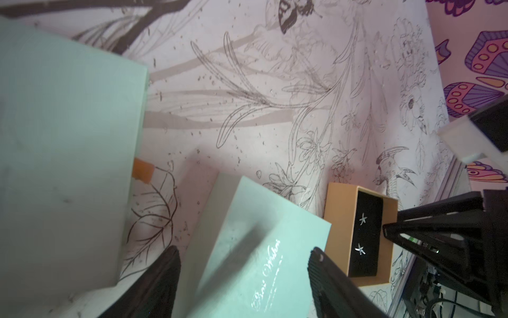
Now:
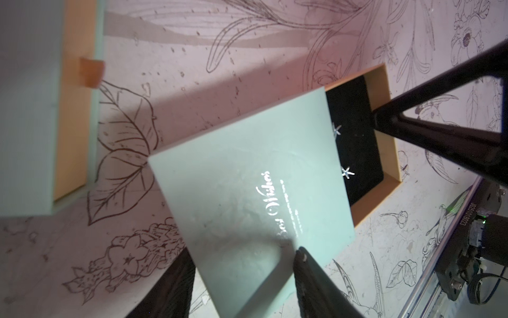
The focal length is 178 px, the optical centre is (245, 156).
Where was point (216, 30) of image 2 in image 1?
[225, 116]
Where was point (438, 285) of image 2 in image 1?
[406, 312]
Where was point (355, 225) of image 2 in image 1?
moved
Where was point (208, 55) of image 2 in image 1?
[218, 135]
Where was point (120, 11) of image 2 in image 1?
[155, 109]
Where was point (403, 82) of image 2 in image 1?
[365, 140]
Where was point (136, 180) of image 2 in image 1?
[158, 239]
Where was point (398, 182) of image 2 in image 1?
moved
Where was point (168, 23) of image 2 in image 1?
[189, 115]
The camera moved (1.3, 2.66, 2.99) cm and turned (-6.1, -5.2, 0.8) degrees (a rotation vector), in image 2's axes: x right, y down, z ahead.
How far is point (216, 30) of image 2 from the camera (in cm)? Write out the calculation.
Same point in image 1: (225, 116)
Lens distortion: small, but non-square pixels can throw off triangulation
Depth ≈ 10.7 cm
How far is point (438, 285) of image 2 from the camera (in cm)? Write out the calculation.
Same point in image 1: (406, 312)
Lens distortion: small, but non-square pixels can throw off triangulation
Depth ≈ 25.2 cm
